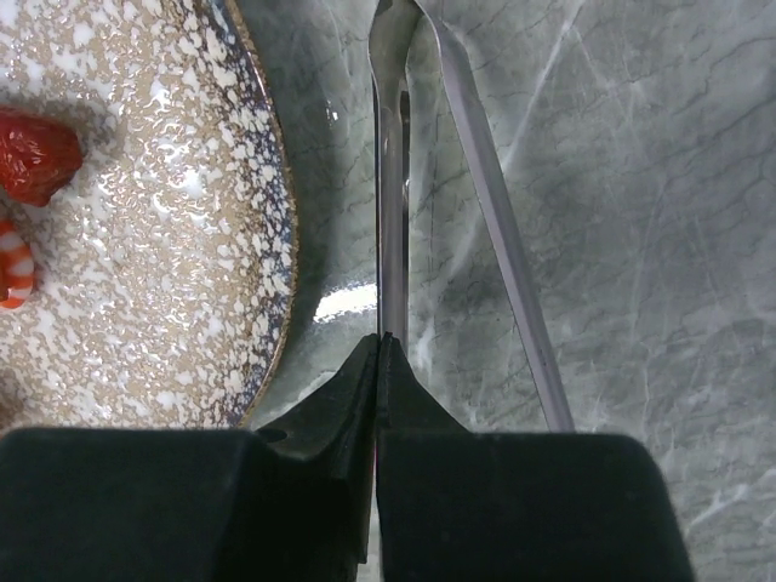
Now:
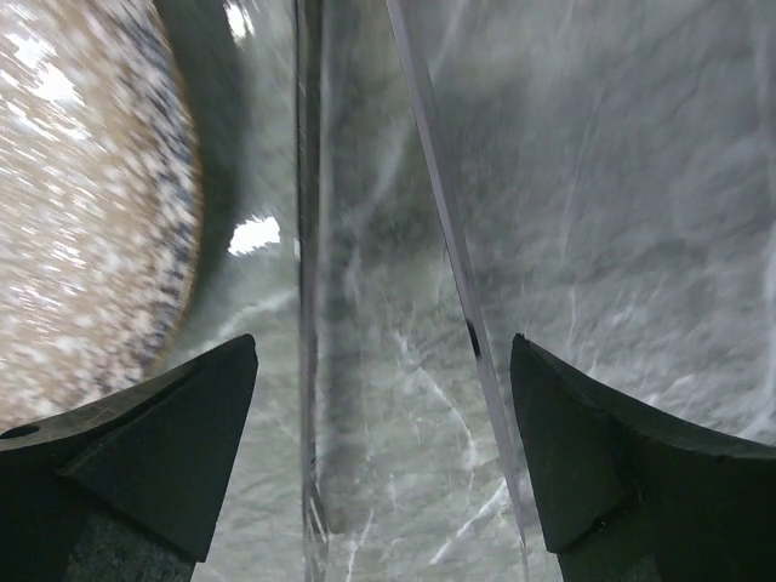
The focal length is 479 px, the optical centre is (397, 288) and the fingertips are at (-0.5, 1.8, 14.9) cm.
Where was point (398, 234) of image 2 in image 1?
[469, 308]
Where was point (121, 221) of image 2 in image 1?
[226, 290]
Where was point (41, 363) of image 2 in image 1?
[143, 415]
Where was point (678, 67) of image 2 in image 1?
[740, 156]
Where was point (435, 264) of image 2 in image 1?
[505, 337]
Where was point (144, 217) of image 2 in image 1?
[246, 288]
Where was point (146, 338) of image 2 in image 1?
[236, 397]
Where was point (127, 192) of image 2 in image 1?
[234, 265]
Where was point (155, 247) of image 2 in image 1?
[253, 314]
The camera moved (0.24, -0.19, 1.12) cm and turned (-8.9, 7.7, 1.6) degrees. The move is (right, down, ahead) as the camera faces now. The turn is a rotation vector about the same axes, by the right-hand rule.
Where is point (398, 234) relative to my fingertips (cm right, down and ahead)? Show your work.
Match in image 1: (469, 308)
Lens distortion: small
Corrected for the turn = (469, 308) rotated by (8.9, -7.7, -1.6) degrees = (404, 232)
Shift in x = 404 - 398 = 6 px, too small to triangulate
Depth ≈ 15.7 cm
Right of the camera = (x - centre x) · depth / focal length = (398 - 397) · 15.7 / 479 = 0.0 cm
Down from the camera = (y - centre y) · depth / focal length = (234 - 288) · 15.7 / 479 = -1.8 cm
From the fingertips = (right, down, depth) - fingertips = (0.0, -1.8, 15.7) - (-0.5, 1.8, 14.9) = (0.5, -3.6, 0.8) cm
Between the fingers? no
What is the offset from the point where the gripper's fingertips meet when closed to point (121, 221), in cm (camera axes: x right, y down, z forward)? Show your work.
Match in image 1: (226, 290)
Lens distortion: small, but the point shifts too little to triangulate reliably
Depth ≈ 14.5 cm
Right of the camera = (x - centre x) · depth / focal length = (121 - 397) · 14.5 / 479 = -8.4 cm
Down from the camera = (y - centre y) · depth / focal length = (221 - 288) · 14.5 / 479 = -2.0 cm
From the fingertips = (right, down, depth) - fingertips = (-8.4, -2.0, 14.5) - (-0.5, 1.8, 14.9) = (-7.9, -3.8, -0.4) cm
Between the fingers? no
